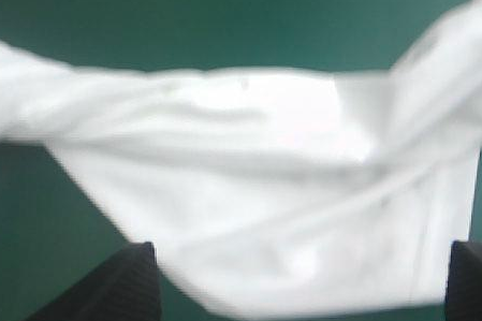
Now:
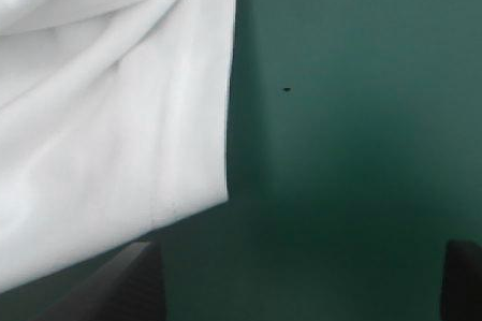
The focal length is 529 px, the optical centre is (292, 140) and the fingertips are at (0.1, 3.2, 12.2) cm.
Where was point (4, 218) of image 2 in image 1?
[299, 274]
